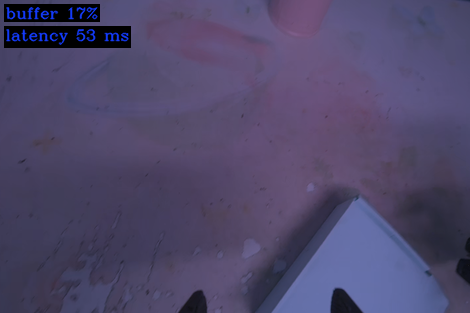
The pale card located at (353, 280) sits 0.15 meters from the gripper's fingertips.
